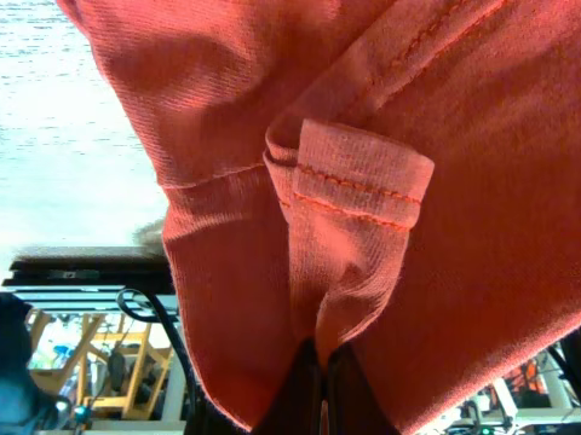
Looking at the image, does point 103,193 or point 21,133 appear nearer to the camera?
point 21,133

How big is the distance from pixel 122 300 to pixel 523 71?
1.042 ft

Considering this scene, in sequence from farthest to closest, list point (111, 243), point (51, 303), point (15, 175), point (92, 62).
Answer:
point (51, 303) > point (111, 243) > point (15, 175) > point (92, 62)

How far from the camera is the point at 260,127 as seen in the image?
0.433 feet

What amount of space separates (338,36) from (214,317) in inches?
3.85

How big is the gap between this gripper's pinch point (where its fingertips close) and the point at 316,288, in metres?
0.019

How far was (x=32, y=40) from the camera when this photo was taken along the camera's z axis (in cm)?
16.2

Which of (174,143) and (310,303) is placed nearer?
(310,303)

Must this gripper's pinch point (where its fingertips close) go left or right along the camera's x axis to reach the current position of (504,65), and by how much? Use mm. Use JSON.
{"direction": "right", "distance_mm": 62}

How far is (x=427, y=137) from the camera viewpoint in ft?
0.424

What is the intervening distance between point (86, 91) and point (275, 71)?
9.9 cm

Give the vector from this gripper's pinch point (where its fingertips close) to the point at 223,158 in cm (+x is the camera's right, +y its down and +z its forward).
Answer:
(-3.1, -5.3, 3.9)

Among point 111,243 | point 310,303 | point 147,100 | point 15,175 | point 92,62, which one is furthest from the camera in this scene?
point 111,243

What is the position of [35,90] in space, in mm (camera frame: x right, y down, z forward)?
(-111, -56, 182)

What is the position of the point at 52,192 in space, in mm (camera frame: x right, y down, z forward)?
(-140, -15, 247)

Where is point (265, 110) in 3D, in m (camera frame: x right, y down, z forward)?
(-0.008, -0.035, 0.131)

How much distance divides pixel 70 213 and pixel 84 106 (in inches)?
4.03

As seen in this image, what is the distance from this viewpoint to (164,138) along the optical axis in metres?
0.131

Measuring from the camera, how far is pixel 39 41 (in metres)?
0.162

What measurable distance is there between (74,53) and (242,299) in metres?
0.122

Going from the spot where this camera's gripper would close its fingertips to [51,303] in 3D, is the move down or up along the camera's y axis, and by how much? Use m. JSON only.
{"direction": "down", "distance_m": 0.038}

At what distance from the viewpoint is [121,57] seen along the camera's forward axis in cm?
12.7

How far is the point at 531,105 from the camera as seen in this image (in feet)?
0.415

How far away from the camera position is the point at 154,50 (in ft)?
0.414

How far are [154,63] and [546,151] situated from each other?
0.442ft

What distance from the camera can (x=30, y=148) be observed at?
0.704ft

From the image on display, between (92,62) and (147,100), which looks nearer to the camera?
(147,100)
